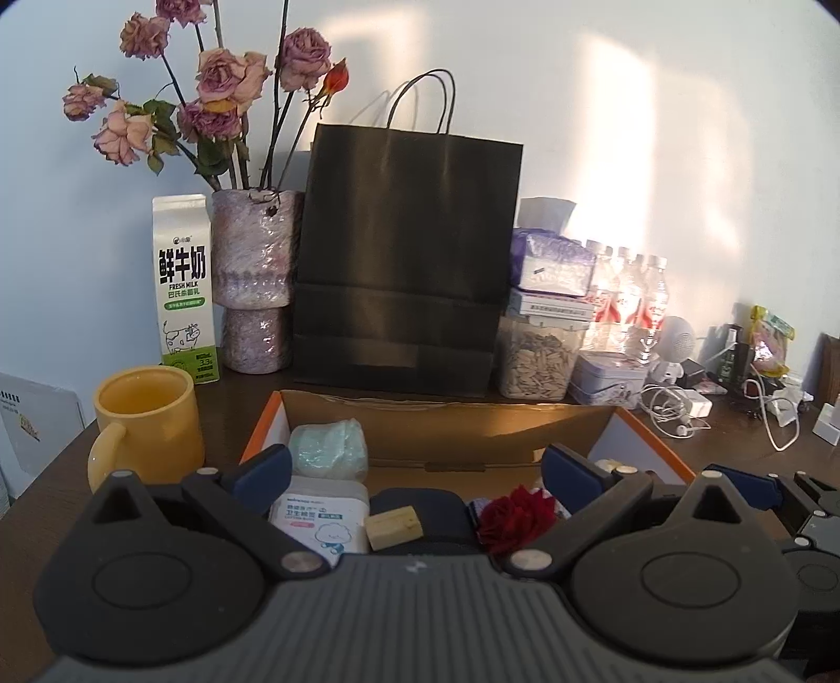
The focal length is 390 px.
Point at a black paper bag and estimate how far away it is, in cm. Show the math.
Pixel: (405, 263)
Edge pixels: (298, 251), (509, 271)
Apparent size = √((509 − 298)² + (271 − 251)²) = 212 px
True size ≈ 25.3 cm
Distance = focal length × true size / apparent size = 390 × 25.3 / 212 = 46.5 cm
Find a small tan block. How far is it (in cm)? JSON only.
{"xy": [394, 526], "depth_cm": 21.6}
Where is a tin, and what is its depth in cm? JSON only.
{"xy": [609, 379], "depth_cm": 49.1}
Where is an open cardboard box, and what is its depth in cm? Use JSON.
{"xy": [473, 421], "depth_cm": 33.9}
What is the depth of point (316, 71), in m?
0.31
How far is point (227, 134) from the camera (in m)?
0.33
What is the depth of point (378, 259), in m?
0.46
